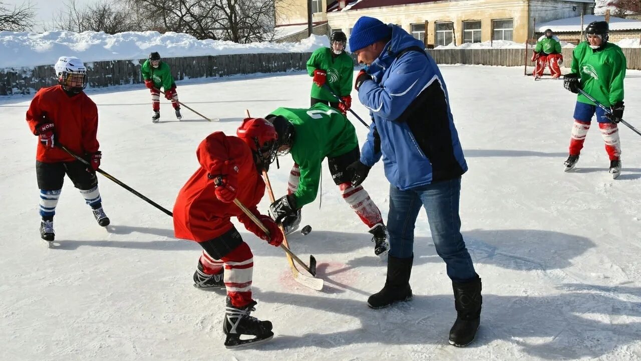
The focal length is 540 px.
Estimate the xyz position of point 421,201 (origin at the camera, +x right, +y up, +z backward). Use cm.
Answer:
(48, -10, -258)

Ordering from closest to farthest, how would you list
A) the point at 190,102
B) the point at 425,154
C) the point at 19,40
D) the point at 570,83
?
1. the point at 425,154
2. the point at 570,83
3. the point at 190,102
4. the point at 19,40

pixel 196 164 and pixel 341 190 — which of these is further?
pixel 196 164

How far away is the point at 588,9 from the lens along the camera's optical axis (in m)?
29.5

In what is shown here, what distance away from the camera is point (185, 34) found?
19.4 m

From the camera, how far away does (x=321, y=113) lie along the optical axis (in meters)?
3.15

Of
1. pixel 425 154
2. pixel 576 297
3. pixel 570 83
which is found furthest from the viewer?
pixel 570 83

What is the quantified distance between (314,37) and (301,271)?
2066 centimetres

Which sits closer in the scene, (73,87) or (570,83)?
(73,87)

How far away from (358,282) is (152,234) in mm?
1718

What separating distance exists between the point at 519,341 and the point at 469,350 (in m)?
0.24

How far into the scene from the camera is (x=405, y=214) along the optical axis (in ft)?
8.63

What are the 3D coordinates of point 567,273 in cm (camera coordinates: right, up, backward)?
(141, -53, -311)

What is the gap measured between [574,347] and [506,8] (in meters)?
26.7

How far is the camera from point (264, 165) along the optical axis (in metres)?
2.59

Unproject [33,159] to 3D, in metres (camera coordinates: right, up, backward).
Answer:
(-3.48, 0.26, -6.57)

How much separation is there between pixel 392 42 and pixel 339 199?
8.09 ft

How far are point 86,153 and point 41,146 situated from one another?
0.97ft

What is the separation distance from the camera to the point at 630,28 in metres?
23.0

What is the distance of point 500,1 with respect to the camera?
26250mm

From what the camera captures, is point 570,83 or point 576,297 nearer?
point 576,297

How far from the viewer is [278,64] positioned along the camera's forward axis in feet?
64.2

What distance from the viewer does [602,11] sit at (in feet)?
132
